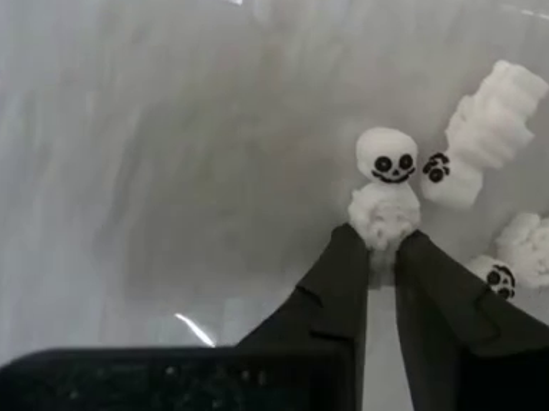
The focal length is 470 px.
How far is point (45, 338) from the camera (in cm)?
8.6
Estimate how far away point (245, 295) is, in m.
0.096
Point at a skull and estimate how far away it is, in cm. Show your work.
Position in the image: (386, 148)
Edge pixels: (357, 156), (416, 156)
Span in pixels = 416 - 357 = 59 px
True span ≈ 1.2 cm
Distance from the camera = focal length × true span / span in pixels = 470 × 1.2 / 59 = 9.6 cm
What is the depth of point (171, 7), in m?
0.079
